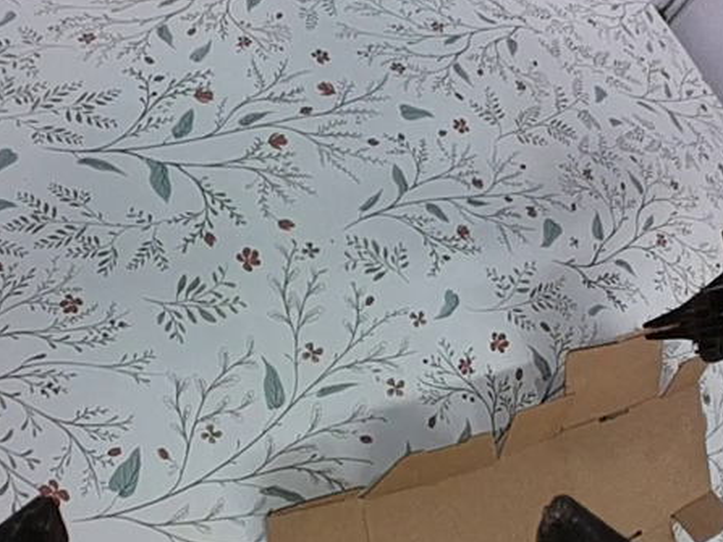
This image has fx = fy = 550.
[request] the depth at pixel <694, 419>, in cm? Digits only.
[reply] 43.5
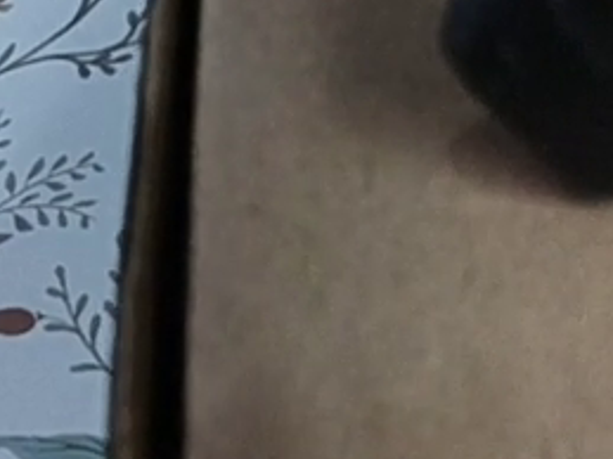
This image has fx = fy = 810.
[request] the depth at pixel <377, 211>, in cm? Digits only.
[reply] 4.9
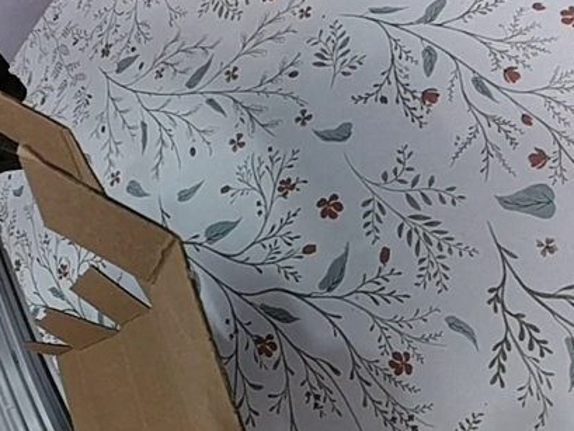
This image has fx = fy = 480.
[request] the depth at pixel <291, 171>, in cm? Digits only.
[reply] 31.9
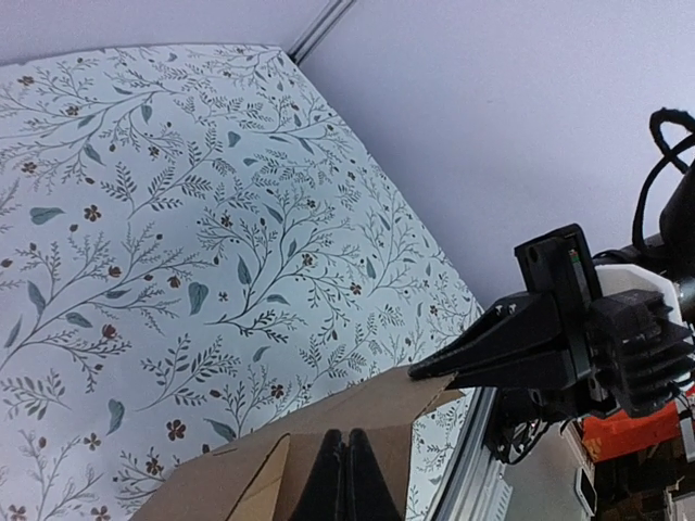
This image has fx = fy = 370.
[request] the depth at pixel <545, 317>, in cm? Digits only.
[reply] 15.1
